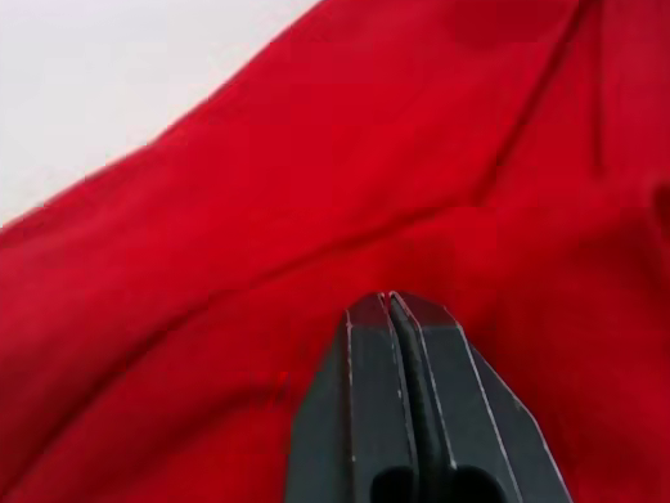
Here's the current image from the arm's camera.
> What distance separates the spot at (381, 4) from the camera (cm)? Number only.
16.7
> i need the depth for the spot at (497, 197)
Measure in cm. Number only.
11.3
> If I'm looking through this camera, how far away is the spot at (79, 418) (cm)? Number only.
9.3
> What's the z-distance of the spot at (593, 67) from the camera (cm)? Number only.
14.3
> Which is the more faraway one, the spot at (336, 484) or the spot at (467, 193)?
spot at (467, 193)
